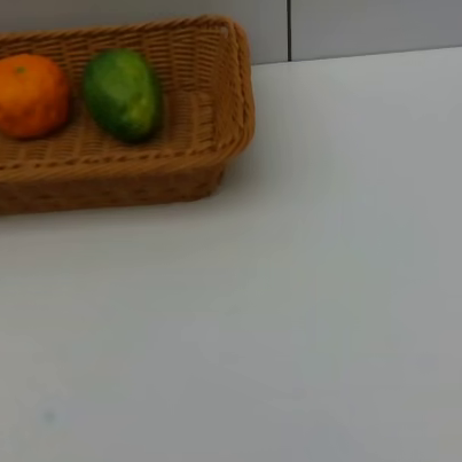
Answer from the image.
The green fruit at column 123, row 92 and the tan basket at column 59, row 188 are 106 mm apart.
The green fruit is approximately 63 mm in width.
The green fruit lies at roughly 556 mm from the camera.
